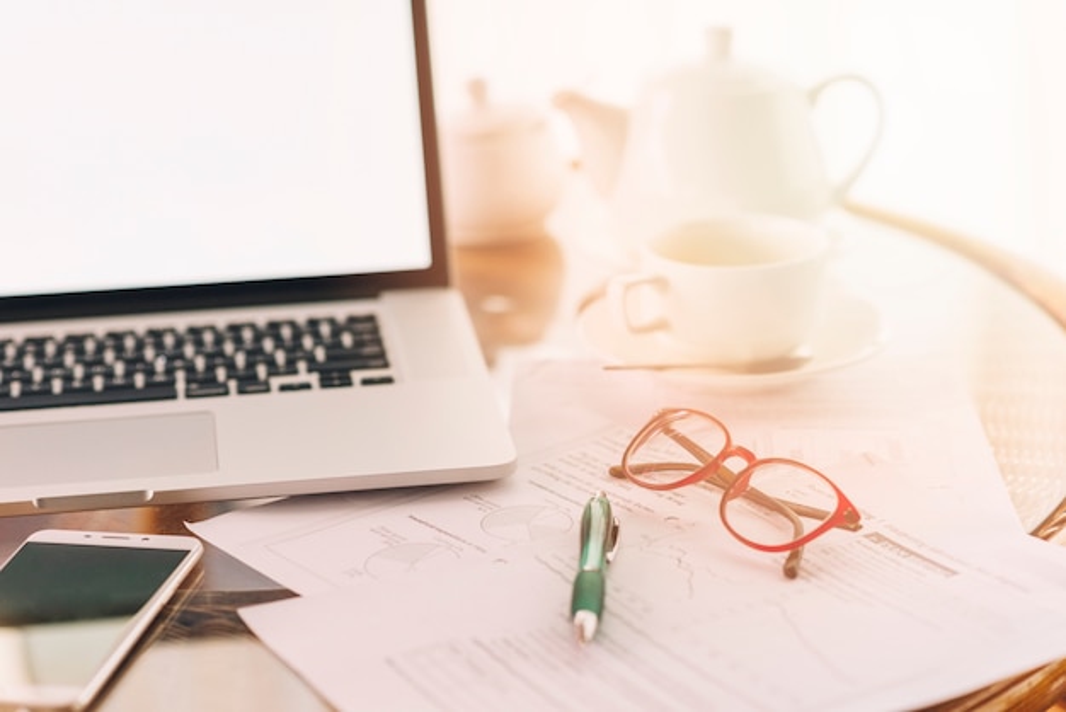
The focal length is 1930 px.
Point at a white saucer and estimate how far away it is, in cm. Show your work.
Position in the image: (823, 353)
Endpoints: (595, 350), (884, 339)
Apparent span = sqrt((884 - 595)^2 + (350 - 339)^2) = 289 px
Physical span: about 16.7 cm
Depth = focal length * physical span / apparent span = 1930 * 16.7 / 289 = 111.5 cm
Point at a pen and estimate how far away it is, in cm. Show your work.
Position in the image: (593, 564)
Endpoints: (583, 641), (601, 493)
Apparent span = sqrt((601 - 583)^2 + (641 - 493)^2) = 149 px
Physical span: about 6.9 cm
Depth = focal length * physical span / apparent span = 1930 * 6.9 / 149 = 89.4 cm
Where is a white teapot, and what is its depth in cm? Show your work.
Position in the image: (712, 147)
Endpoints: (583, 150), (879, 137)
Apparent span = sqrt((879 - 583)^2 + (150 - 137)^2) = 296 px
Physical span: about 18.1 cm
Depth = focal length * physical span / apparent span = 1930 * 18.1 / 296 = 118.0 cm
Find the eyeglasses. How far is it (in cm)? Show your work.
Position in the image: (743, 491)
Endpoints: (636, 436), (857, 530)
Apparent span = sqrt((857 - 636)^2 + (530 - 436)^2) = 240 px
Physical span: about 12.1 cm
Depth = focal length * physical span / apparent span = 1930 * 12.1 / 240 = 97.3 cm
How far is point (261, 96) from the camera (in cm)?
111.4
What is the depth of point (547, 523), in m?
0.94
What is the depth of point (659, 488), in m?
0.97
